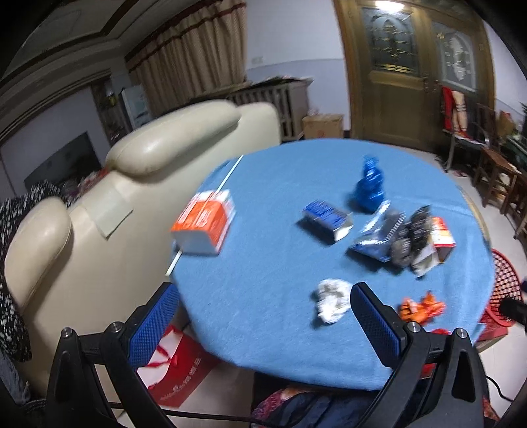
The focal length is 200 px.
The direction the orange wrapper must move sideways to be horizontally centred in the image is left.
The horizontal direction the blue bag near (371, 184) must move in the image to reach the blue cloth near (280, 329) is left.
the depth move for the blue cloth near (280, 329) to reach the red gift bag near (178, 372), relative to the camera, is farther
